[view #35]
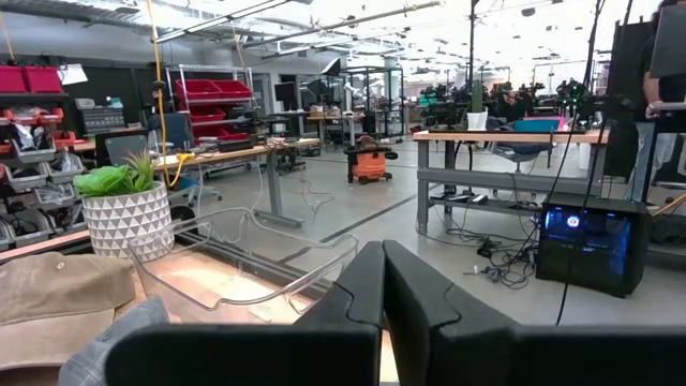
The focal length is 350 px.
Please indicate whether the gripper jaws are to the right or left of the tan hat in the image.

Right.

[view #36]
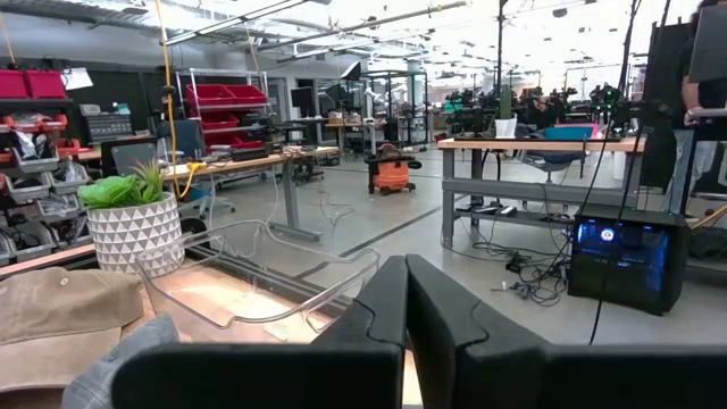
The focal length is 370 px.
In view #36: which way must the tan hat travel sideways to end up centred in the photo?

Right.

